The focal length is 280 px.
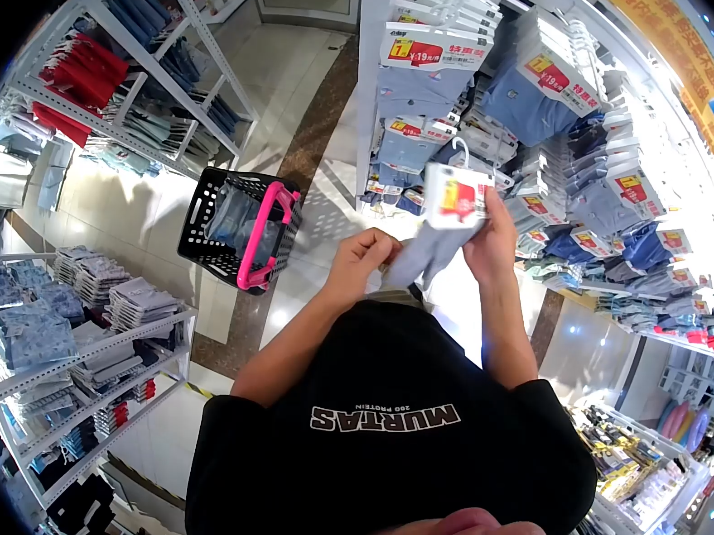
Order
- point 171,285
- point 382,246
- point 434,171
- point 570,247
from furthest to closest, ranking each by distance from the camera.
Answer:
point 171,285 → point 570,247 → point 382,246 → point 434,171

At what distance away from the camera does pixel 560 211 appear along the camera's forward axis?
0.47 metres

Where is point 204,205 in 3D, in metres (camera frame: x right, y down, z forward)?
(-0.677, -0.280, 1.075)

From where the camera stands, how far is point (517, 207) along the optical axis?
531 millimetres

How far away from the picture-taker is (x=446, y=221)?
0.911 ft

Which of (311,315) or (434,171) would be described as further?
(311,315)

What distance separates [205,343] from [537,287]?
7.688 feet

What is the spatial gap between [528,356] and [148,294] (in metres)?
1.64

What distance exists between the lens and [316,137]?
1.56 m

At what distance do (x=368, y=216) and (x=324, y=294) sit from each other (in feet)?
3.91

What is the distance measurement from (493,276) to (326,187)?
53.55 inches

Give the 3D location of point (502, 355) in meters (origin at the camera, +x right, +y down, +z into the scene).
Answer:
(0.214, 0.129, 0.357)

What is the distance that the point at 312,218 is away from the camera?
1.56 meters

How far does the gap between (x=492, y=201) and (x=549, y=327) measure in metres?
2.04

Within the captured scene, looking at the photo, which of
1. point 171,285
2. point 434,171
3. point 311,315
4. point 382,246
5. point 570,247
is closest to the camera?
point 434,171

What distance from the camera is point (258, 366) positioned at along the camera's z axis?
0.36 metres

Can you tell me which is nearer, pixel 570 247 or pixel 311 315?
pixel 311 315

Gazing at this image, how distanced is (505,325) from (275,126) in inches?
66.44

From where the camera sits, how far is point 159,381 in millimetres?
1367

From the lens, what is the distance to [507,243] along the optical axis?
30.9 centimetres

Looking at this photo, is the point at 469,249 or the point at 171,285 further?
the point at 171,285

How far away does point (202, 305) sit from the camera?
1.58m

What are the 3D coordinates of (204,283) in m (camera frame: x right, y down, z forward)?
(-0.974, 0.084, 1.575)
